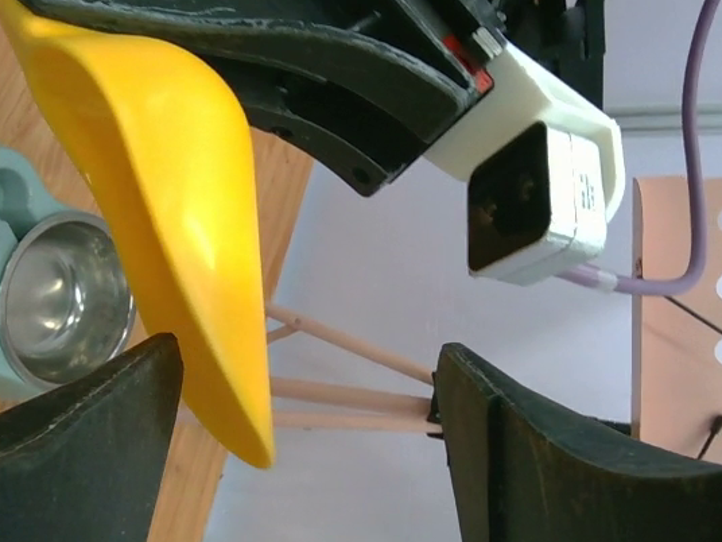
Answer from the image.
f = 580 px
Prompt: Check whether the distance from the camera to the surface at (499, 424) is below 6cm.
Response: No.

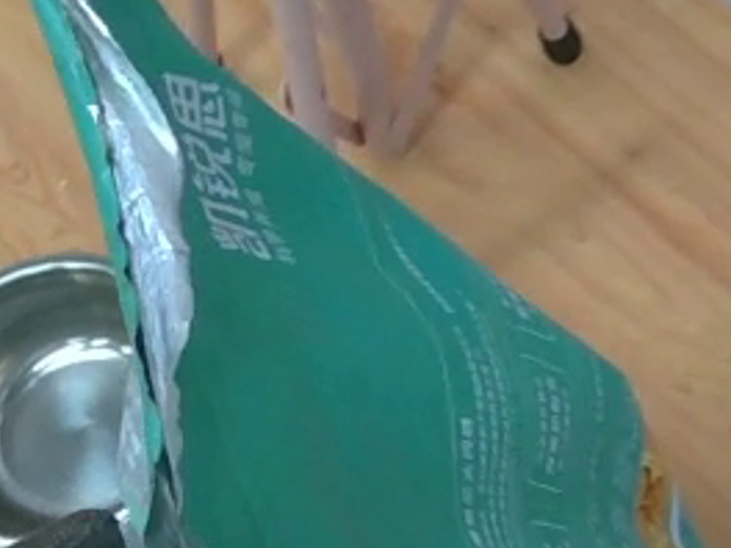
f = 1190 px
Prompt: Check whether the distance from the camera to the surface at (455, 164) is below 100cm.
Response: Yes.

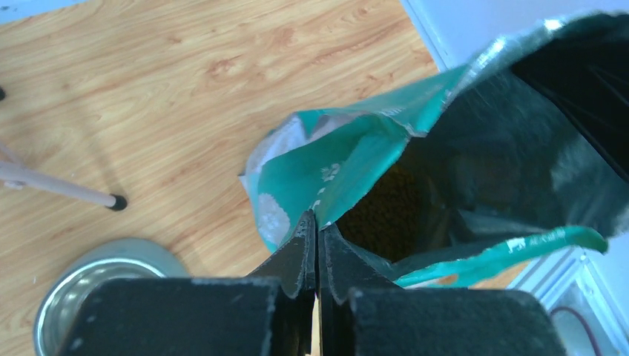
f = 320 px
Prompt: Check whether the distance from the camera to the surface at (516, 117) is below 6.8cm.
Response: No.

